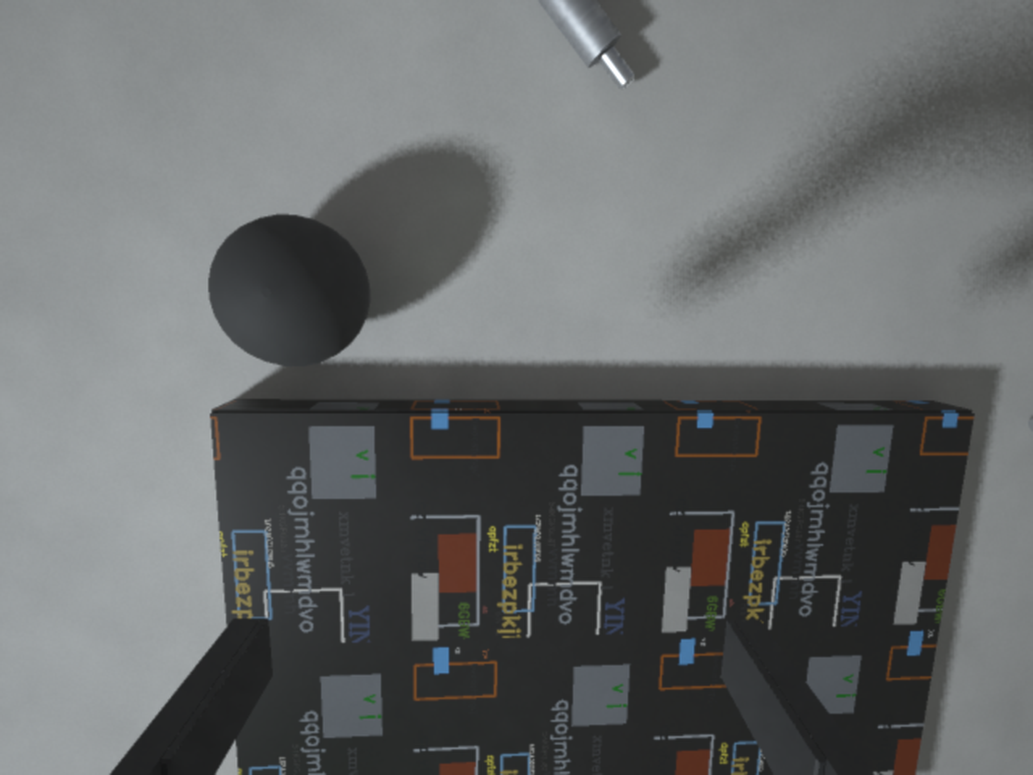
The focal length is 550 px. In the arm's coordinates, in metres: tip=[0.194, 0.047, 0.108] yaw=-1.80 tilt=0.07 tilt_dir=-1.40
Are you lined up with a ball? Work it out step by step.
Ball: at (289, 289)
Where the gripper would land: (487, 504)
Error right in the image: about -0.048 m
Error up in the image: about 0.063 m
Image right, in the arm's axes = (cos(yaw), sin(yaw)) = (cos(-1.80), sin(-1.80)) = (-0.227, -0.974)
Image up, in the arm's axes = (-sin(yaw), cos(yaw)) = (0.974, -0.227)
Move = error right * image right + error up * image up = -0.048 * (-0.227, -0.974) + 0.063 * (0.974, -0.227) = (0.072, 0.032) m
Goal = tip + move = (0.194, 0.047) + (0.072, 0.032) = (0.266, 0.079) m
Distance to move = sqrt(0.072^2 + 0.032^2) = 0.079 m
Lined up (within 0.02 m)? 0.079 >= 0.02, so no
